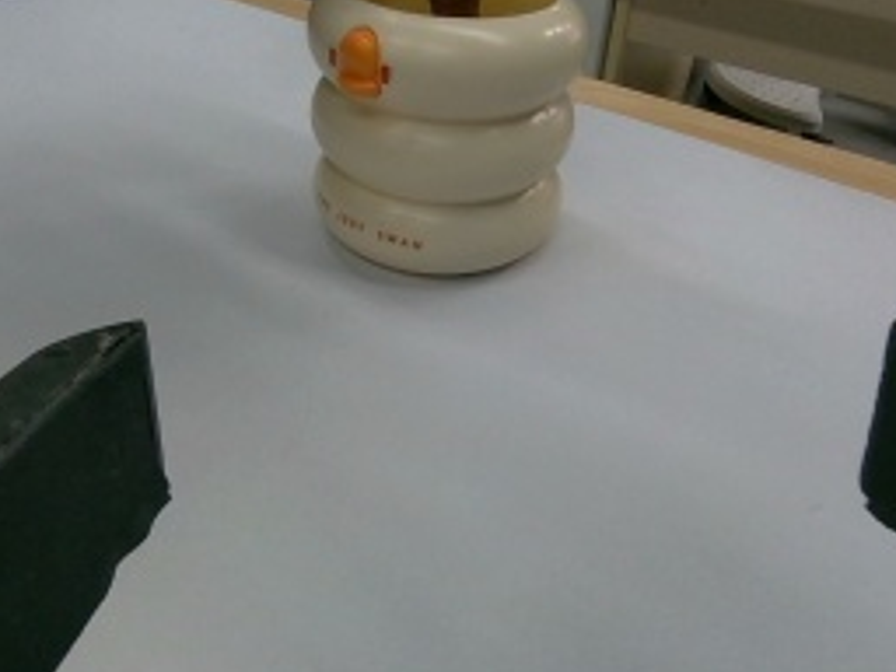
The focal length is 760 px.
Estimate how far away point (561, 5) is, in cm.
26.6
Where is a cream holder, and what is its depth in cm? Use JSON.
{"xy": [442, 106], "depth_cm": 25.3}
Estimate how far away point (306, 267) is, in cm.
30.2
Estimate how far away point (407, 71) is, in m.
0.245
